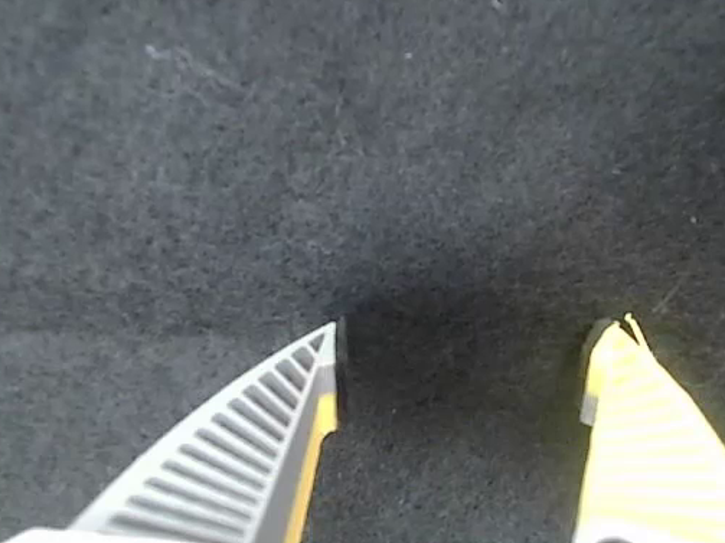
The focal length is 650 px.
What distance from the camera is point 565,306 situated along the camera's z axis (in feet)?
0.388

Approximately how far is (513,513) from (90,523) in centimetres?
9.0

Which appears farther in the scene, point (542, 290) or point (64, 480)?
point (64, 480)

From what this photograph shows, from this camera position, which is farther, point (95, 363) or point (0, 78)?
point (95, 363)

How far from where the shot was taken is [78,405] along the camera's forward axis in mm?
131

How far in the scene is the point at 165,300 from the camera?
0.394 feet

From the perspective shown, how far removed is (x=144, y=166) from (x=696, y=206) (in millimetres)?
93

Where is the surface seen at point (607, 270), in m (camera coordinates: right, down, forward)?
(0.043, 0.000, 0.115)

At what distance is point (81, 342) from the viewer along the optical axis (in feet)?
0.408

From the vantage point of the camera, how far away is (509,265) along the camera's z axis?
0.378 ft

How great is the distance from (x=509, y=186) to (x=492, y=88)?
0.055 feet

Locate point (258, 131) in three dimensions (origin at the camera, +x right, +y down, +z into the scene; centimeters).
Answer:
(-1.7, -2.3, 10.6)

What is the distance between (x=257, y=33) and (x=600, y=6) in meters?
0.052

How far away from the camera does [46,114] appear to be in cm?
10.6

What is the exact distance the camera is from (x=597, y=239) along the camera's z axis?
0.112 m

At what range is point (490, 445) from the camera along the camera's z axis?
0.132 meters

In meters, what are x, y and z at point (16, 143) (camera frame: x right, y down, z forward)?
(-0.056, -0.021, 0.108)

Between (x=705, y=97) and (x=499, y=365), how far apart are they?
0.189ft

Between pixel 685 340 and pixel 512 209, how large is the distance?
4.2 cm

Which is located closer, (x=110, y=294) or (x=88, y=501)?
(x=110, y=294)

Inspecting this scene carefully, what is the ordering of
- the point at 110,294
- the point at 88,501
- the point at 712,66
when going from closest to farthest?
1. the point at 712,66
2. the point at 110,294
3. the point at 88,501

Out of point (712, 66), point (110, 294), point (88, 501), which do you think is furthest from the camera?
point (88, 501)

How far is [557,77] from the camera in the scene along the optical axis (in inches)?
3.98
